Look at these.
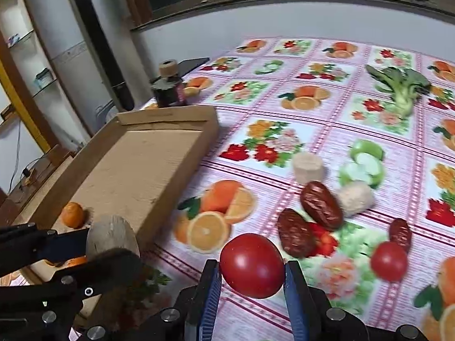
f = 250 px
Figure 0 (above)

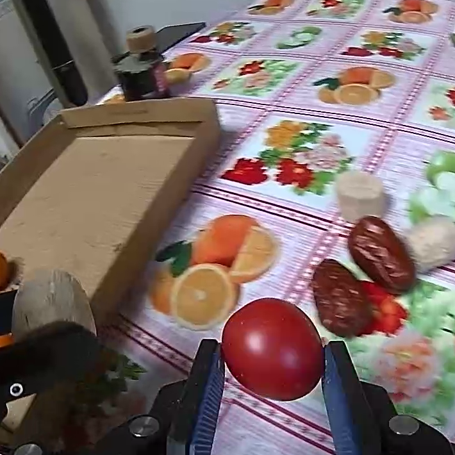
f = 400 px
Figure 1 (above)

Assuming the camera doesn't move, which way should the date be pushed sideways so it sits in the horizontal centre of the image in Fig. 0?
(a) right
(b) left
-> b
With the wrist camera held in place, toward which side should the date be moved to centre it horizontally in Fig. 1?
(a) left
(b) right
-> a
